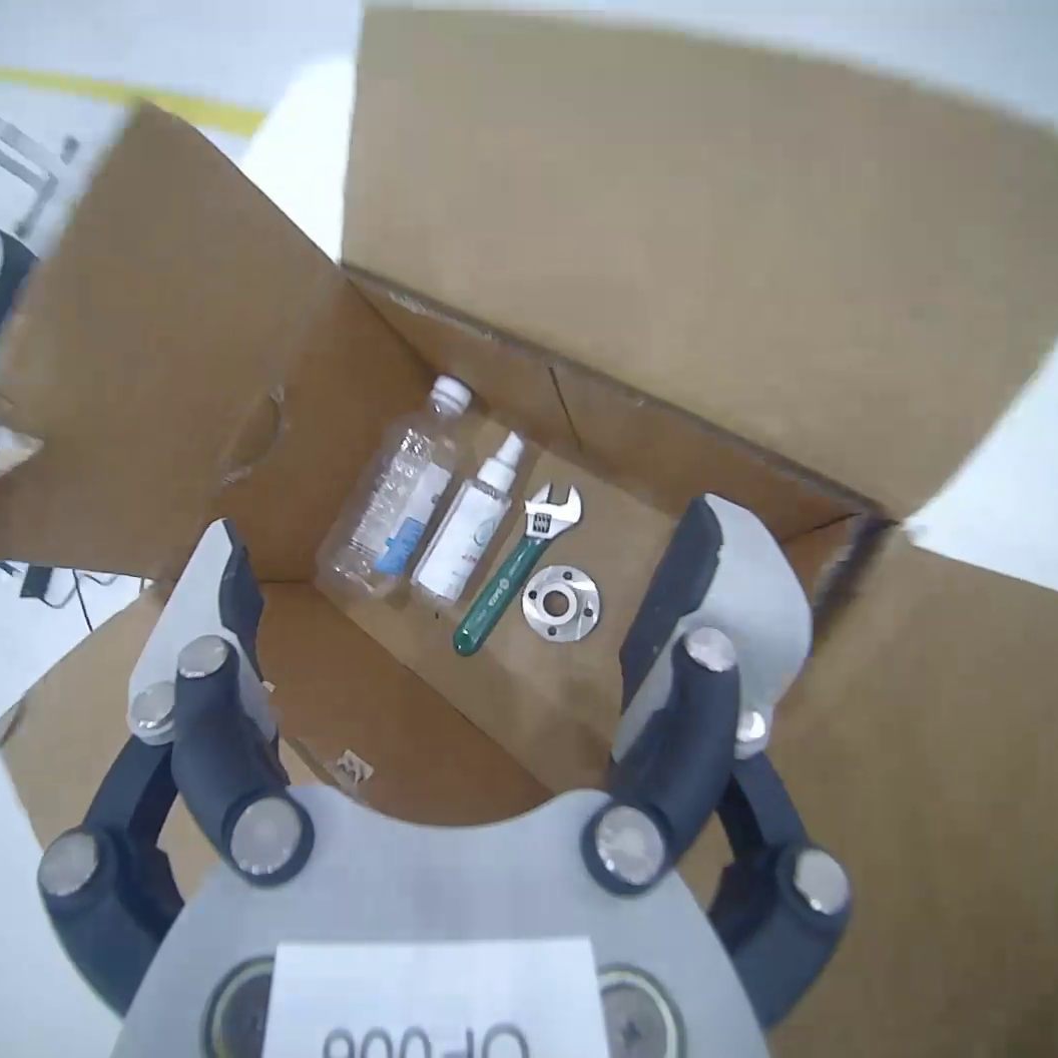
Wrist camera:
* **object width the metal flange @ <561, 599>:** 58 mm
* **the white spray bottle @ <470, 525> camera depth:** 352 mm
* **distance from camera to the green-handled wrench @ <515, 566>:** 362 mm
